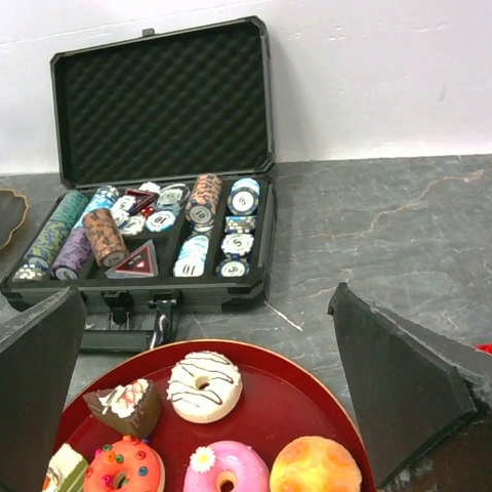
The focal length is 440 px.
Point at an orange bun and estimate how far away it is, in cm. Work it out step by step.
Position in the image: (315, 466)
Edges: (274, 464), (356, 464)
Size in pixels = 356 - 274 = 82 px
Physical size ≈ 6.1 cm
Distance = focal length * physical size / size in pixels = 440 * 6.1 / 82 = 32.7 cm
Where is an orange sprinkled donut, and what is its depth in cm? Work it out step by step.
Position in the image: (125, 468)
Edges: (91, 463), (162, 463)
Size in pixels = 162 - 91 = 71 px
Physical size ≈ 6.0 cm
Distance = focal length * physical size / size in pixels = 440 * 6.0 / 71 = 37.2 cm
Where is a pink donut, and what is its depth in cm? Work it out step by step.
Position in the image: (228, 466)
Edges: (190, 466), (265, 466)
Size in pixels = 265 - 190 = 75 px
Physical size ≈ 6.0 cm
Distance = focal length * physical size / size in pixels = 440 * 6.0 / 75 = 35.2 cm
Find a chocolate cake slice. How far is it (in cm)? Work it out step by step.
Position in the image: (125, 407)
Edges: (101, 420), (161, 403)
Size in pixels = sqrt((161 - 101)^2 + (420 - 403)^2) = 62 px
Physical size ≈ 5.6 cm
Distance = focal length * physical size / size in pixels = 440 * 5.6 / 62 = 39.7 cm
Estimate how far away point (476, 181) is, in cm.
59.0
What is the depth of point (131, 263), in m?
0.533
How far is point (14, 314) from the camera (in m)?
0.585
